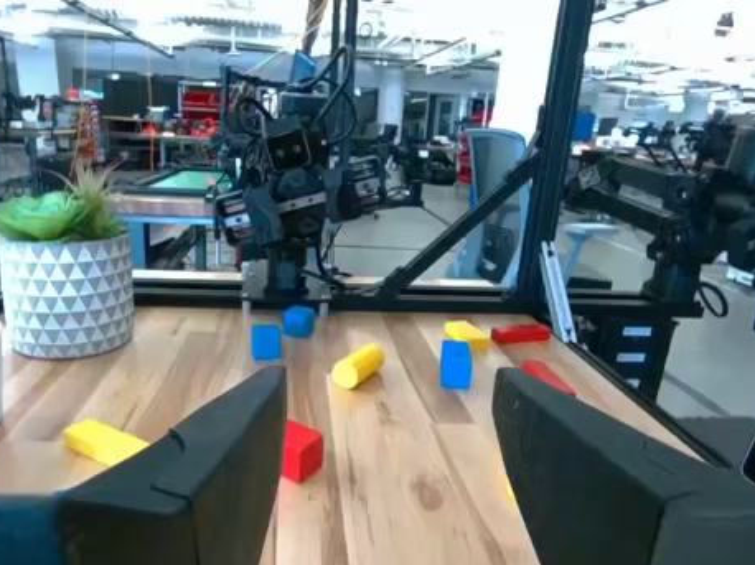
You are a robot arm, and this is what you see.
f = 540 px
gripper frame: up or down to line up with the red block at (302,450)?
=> Down.
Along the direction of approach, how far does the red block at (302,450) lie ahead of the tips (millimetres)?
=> 236 mm.
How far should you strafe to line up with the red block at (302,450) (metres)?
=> 0.047 m to the left.
